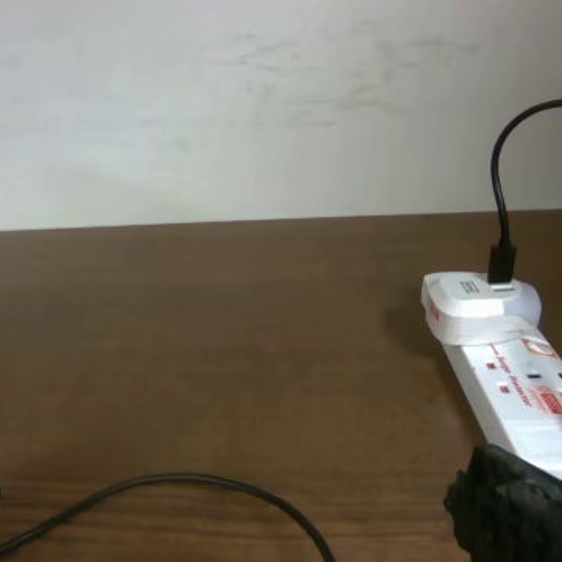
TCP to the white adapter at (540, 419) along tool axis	6.3 inches
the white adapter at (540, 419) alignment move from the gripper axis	right: 7.1 inches, down: 4.8 inches
